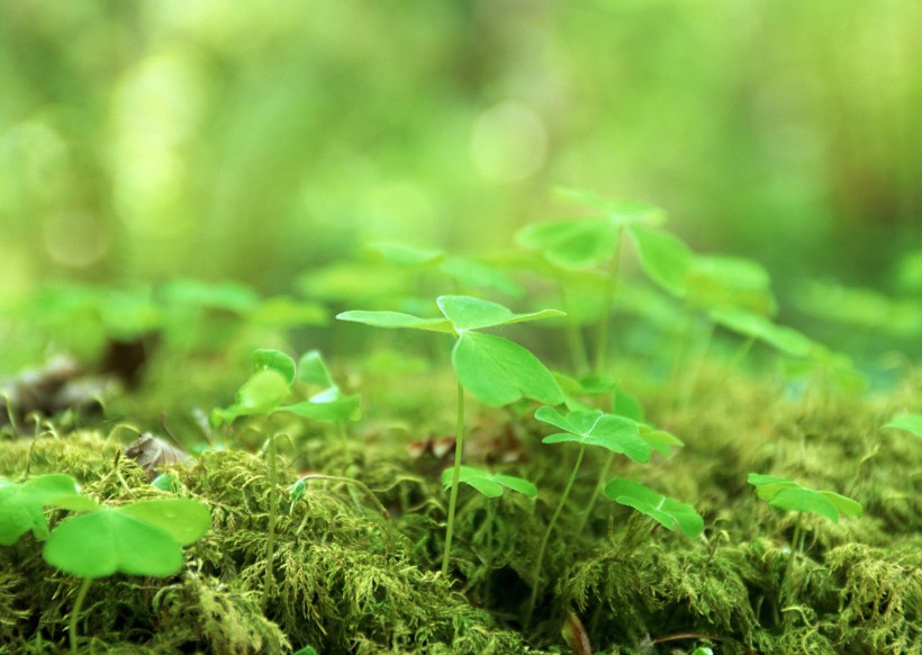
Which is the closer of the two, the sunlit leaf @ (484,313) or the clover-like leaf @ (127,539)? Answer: the clover-like leaf
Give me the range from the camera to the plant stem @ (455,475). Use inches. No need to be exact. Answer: 7 inches
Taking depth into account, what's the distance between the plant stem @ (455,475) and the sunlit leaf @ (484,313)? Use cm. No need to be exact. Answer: 3 centimeters
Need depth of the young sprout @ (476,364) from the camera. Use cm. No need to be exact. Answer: 18 centimeters
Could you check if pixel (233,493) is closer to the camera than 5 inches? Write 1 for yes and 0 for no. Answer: 0
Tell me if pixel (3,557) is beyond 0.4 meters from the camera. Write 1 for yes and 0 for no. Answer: 0
